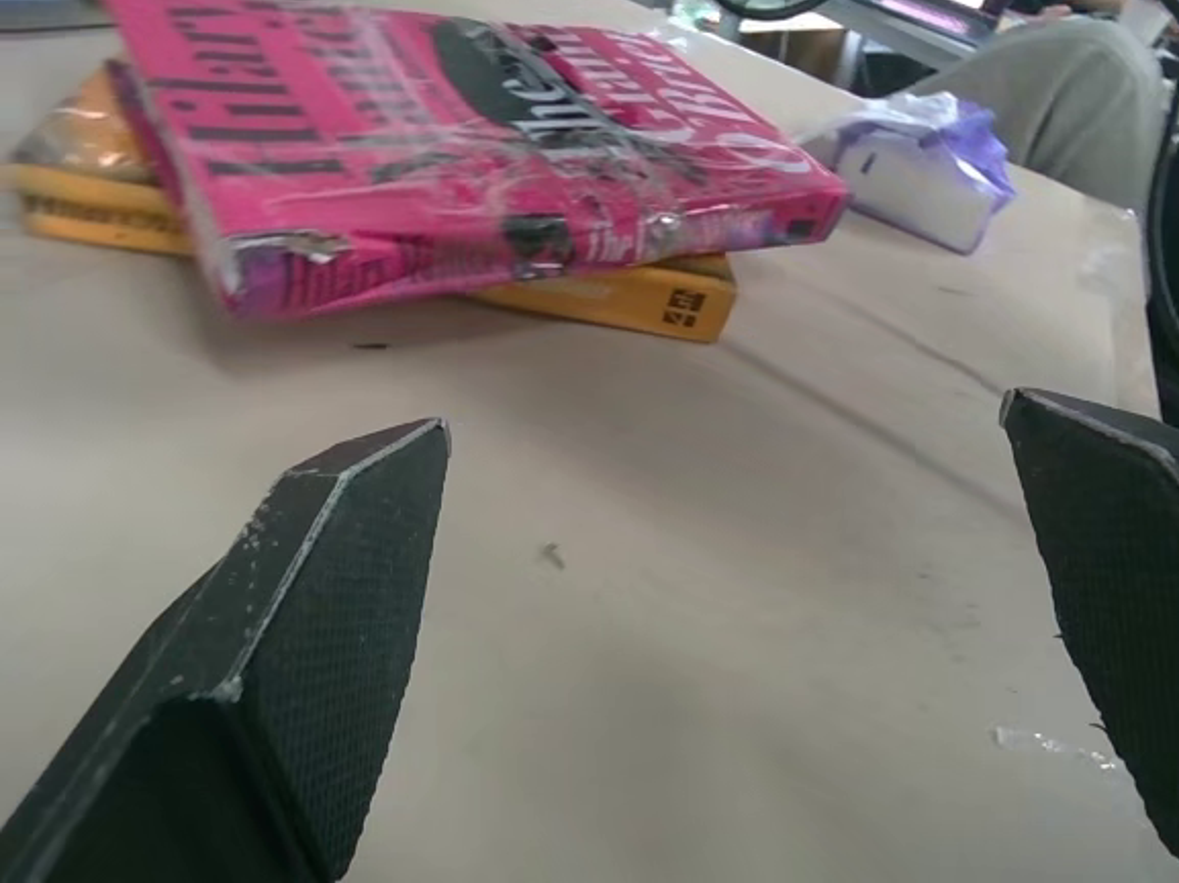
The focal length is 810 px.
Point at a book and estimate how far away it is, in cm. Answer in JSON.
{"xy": [352, 156], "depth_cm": 22.4}
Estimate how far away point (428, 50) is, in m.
0.295
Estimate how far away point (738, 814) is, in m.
0.153
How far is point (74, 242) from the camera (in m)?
0.239
